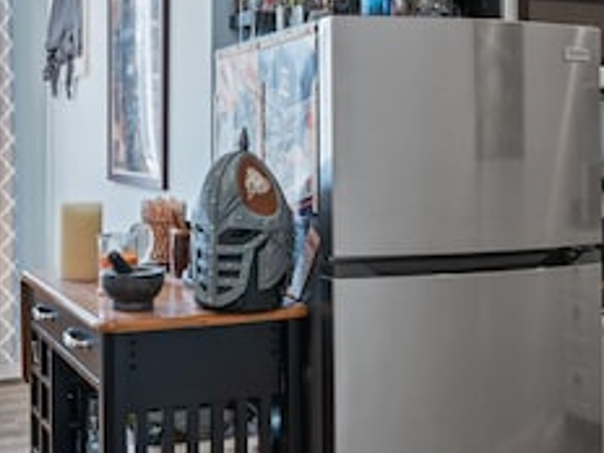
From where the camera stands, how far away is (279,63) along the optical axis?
2.06m

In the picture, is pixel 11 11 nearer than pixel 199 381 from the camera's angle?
No

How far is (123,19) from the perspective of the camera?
10.7 feet

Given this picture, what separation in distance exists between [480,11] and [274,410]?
1.25m

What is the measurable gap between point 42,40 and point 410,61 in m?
3.22

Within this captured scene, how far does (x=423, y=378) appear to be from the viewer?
6.52 feet

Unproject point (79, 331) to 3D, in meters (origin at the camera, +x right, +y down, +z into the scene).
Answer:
(-0.51, 0.24, 2.00)

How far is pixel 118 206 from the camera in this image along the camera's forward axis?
342cm

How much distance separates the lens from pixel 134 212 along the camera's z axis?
327 centimetres

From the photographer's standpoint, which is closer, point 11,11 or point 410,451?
point 410,451

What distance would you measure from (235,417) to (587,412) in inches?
32.9

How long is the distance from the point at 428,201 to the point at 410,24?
14.9 inches

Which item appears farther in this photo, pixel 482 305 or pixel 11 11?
pixel 11 11

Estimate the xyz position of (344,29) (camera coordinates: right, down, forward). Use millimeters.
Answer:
(85, -407, 1831)

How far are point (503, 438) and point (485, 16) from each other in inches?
44.5

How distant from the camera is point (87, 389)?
7.25ft

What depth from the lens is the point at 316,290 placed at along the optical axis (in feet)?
6.42

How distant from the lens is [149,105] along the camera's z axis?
2991mm

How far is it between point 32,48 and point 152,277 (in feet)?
10.2

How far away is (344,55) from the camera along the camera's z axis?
184cm

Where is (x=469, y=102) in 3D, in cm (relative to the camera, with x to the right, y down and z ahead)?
(36, -27, 197)
